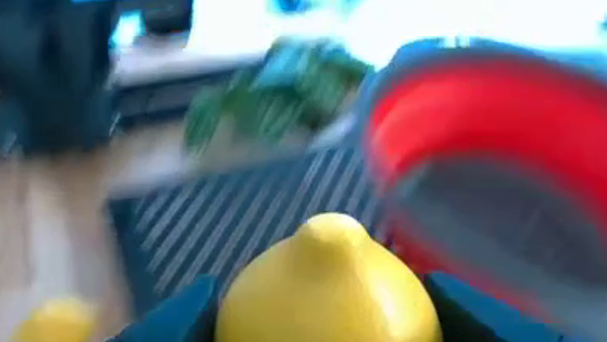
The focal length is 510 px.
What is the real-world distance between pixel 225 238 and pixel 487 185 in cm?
17.2

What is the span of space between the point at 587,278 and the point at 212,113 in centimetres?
33.7

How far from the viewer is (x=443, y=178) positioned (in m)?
0.333

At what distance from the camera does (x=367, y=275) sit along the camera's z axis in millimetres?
82

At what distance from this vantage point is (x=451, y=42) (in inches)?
12.83

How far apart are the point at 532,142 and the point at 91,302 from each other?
36.1cm

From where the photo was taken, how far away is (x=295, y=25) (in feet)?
2.504

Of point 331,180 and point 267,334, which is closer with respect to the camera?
point 267,334

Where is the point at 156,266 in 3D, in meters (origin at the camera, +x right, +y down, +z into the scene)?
(-0.084, 0.054, 0.283)

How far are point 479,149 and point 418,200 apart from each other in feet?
0.205

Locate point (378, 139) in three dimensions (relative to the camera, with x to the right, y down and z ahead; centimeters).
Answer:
(4.2, -1.7, 29.2)

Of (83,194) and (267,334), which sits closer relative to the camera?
(267,334)

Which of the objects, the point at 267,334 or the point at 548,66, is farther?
the point at 548,66

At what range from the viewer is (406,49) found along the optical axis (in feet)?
1.039

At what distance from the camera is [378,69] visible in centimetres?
29.9

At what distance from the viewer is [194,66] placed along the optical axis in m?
0.669

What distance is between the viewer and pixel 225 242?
0.981 ft

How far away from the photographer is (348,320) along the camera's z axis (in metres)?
0.078

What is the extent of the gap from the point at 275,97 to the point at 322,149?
10.9 cm

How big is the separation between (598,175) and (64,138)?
0.491 meters

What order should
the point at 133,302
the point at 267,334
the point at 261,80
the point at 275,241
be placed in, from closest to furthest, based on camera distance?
the point at 267,334
the point at 133,302
the point at 275,241
the point at 261,80

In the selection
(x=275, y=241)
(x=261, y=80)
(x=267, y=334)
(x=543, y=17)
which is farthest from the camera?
(x=543, y=17)

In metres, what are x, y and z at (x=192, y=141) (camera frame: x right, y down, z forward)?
(-0.110, -0.029, 0.502)
